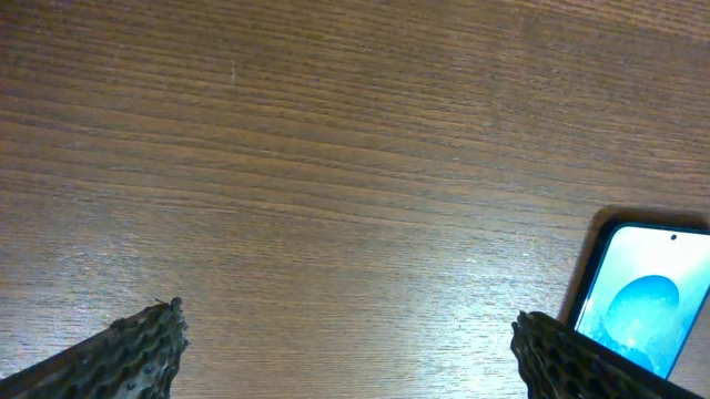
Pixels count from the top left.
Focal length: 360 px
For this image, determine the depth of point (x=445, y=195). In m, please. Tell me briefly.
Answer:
0.180 meters.
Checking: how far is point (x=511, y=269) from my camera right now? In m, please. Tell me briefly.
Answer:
0.198 meters from the camera.
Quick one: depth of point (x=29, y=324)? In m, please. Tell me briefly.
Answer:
Estimated at 0.168 meters.
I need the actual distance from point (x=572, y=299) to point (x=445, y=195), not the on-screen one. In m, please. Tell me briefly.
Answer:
Around 0.107 meters, point to point.
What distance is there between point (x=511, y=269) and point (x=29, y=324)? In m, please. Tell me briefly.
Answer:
Straight line: 0.243 meters.
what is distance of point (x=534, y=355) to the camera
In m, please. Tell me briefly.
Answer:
Around 0.090 meters.
